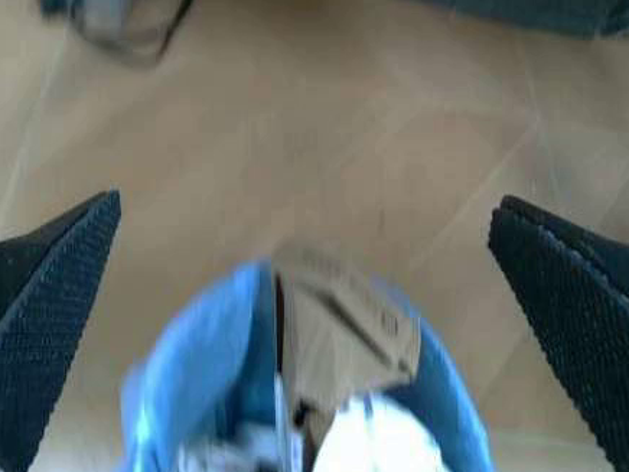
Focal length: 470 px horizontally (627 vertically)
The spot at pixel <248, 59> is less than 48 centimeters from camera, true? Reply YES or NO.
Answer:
NO.
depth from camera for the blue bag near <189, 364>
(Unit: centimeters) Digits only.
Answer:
32.9
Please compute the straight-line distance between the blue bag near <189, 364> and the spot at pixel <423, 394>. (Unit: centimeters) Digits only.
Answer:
17.1
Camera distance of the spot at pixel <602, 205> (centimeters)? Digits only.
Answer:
76.5
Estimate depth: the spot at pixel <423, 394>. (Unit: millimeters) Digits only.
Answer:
354
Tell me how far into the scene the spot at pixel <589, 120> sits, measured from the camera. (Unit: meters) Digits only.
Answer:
0.834
